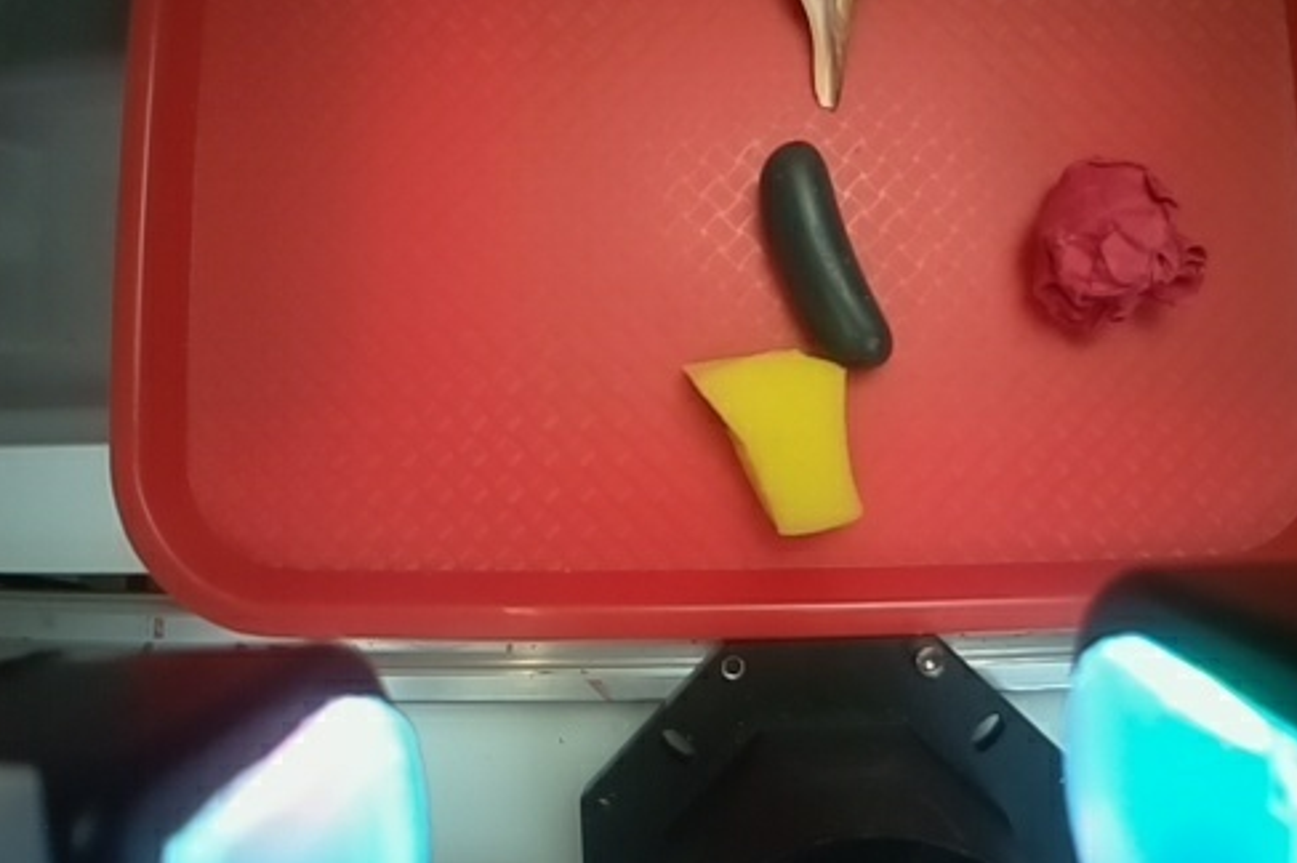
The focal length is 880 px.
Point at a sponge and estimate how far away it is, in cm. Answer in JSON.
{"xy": [786, 438], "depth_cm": 24.9}
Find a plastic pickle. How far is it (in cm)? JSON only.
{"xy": [824, 251], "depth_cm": 26.0}
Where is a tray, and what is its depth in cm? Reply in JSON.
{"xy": [475, 233], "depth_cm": 28.1}
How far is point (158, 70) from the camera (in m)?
0.275
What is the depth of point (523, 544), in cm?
27.4
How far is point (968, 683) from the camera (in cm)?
25.6
